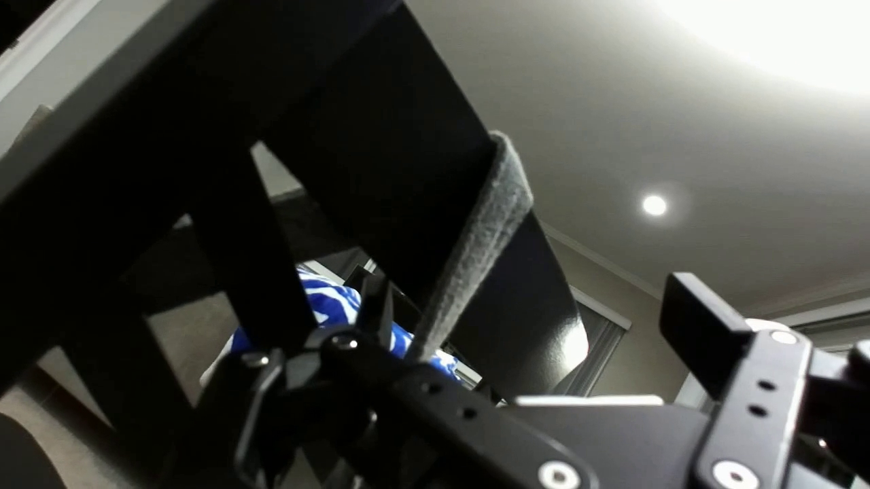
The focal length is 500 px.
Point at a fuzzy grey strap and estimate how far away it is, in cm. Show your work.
Location: (482, 238)
Edge pixels: (447, 338), (517, 153)
Size in pixels = sqrt((517 - 447)^2 + (338 - 153)^2) = 198 px
Real size: about 6.2 cm
Distance = focal length * real size / size in pixels = 500 * 6.2 / 198 = 15.7 cm
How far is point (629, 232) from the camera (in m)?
3.979
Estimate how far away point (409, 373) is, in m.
0.096
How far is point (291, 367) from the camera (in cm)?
11.3
